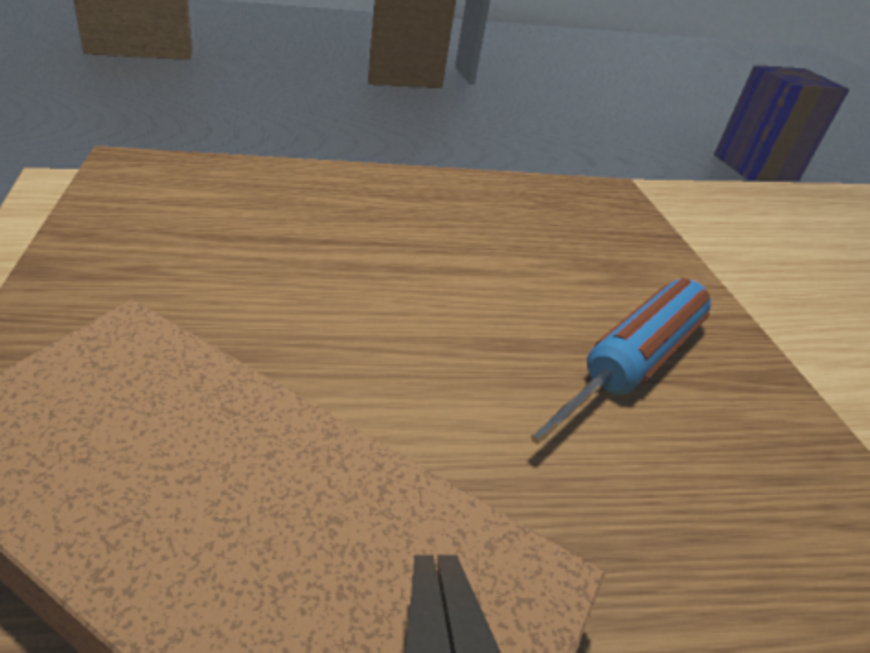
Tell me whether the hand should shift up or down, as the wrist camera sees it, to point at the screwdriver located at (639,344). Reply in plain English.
Up, as the camera sees it.
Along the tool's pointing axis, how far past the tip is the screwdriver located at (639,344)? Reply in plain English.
Roughly 0.100 metres.
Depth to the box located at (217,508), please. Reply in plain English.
I'd estimate 0.156 metres.
